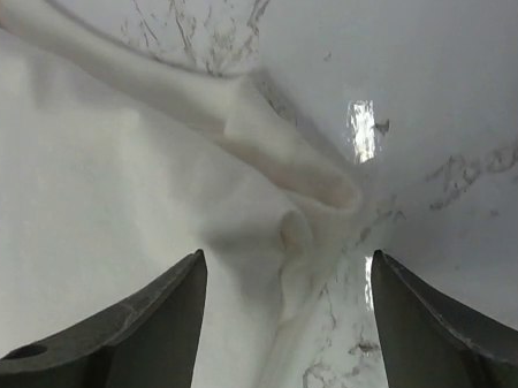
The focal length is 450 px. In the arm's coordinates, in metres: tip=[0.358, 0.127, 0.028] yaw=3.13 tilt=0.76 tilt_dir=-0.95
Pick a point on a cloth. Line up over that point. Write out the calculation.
Cloth: at (90, 161)
Spot straight below the gripper: (300, 256)
Gap right in the picture ~ -0.090 m
Gap up in the picture ~ 0.028 m
Picture right, in the arm's axes = (cos(yaw), sin(yaw)) = (cos(3.13), sin(3.13)) = (-1.000, 0.012)
Picture up, in the arm's axes = (-sin(yaw), cos(yaw)) = (-0.012, -1.000)
Move = gap right * picture right + gap up * picture up = -0.090 * (-1.000, 0.012) + 0.028 * (-0.012, -1.000) = (0.090, -0.029) m
New position = tip + move = (0.358, 0.127) + (0.090, -0.029) = (0.448, 0.098) m
Distance to move = sqrt(0.090**2 + (-0.029)**2) = 0.095 m
Lined up already (within 0.02 m)? 0.095 >= 0.02, so no
